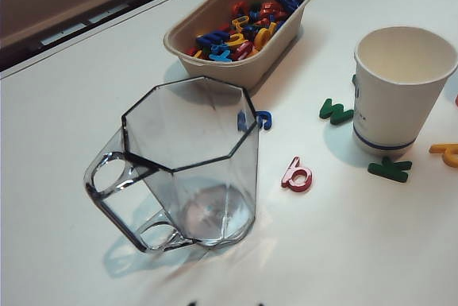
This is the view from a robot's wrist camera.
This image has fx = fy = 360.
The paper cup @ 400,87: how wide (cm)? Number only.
6.6
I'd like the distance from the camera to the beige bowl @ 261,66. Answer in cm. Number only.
36.3
